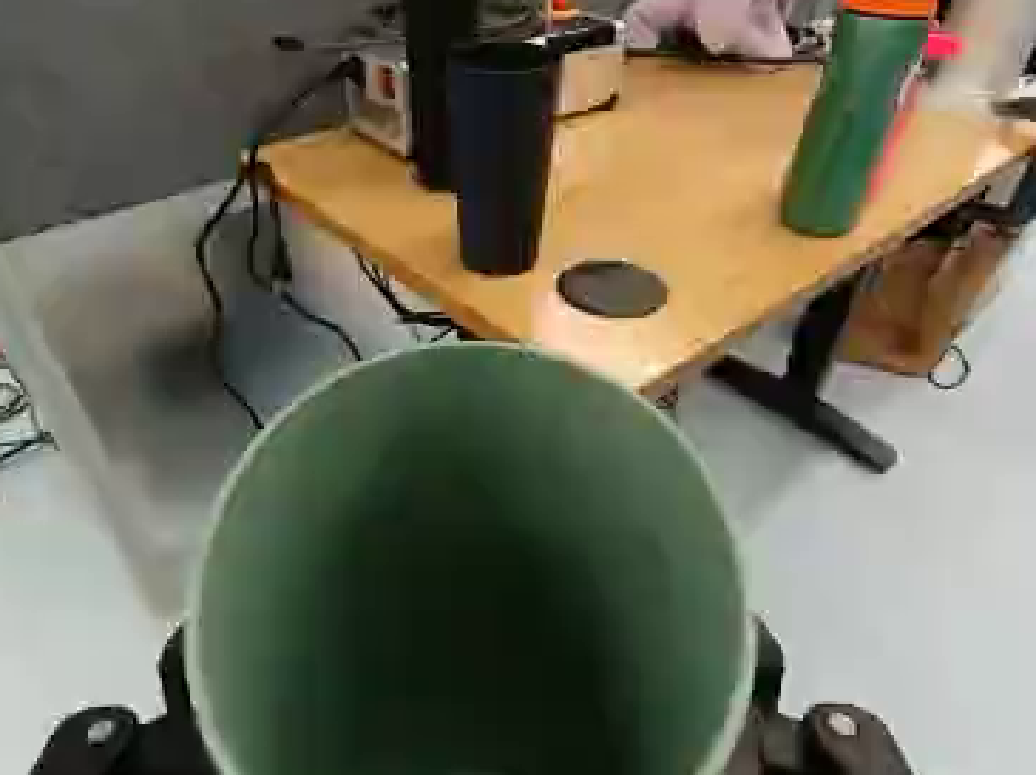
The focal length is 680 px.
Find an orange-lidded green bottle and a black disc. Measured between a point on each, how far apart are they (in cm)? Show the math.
Orange-lidded green bottle: at (858, 114), depth ≈ 55.8 cm
Black disc: at (614, 290), depth ≈ 55.5 cm
Difference in the image plane ≈ 25.1 cm
Depth difference = 55.8 - 55.5 = 0.3 cm
Straight-line distance = √(difference in the image plane² + depth difference²) = √(25.1² + 0.3²) = 25.1 cm
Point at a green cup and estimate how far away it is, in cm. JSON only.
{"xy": [469, 637], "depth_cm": 18.5}
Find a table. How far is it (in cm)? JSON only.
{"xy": [693, 126], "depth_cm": 86.3}
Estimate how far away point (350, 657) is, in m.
0.167
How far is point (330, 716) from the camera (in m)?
0.166
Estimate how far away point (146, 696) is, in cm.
95.8
